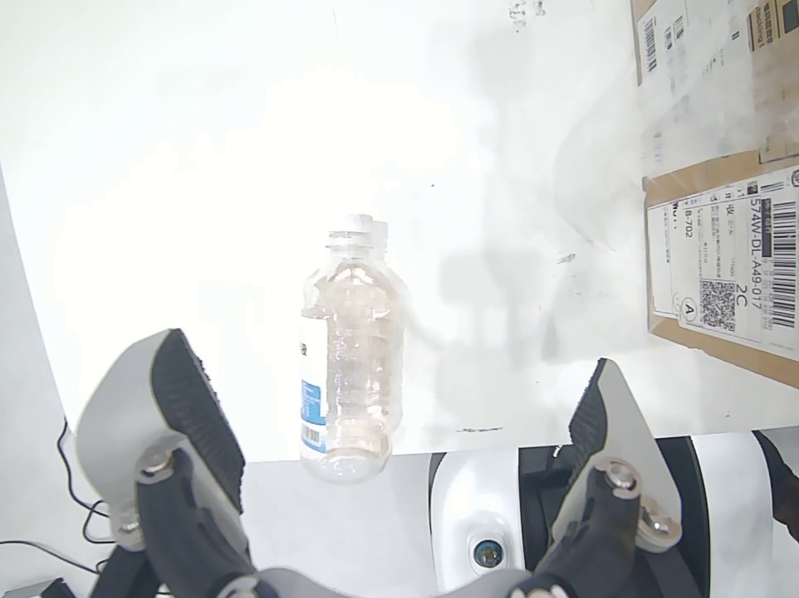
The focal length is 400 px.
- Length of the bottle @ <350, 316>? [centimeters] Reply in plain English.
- Roughly 19.1 cm at its longest.
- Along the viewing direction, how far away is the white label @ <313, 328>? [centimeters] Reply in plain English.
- Estimated at 25.7 cm.
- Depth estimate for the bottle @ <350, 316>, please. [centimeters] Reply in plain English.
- Roughly 27.0 cm from the viewpoint.
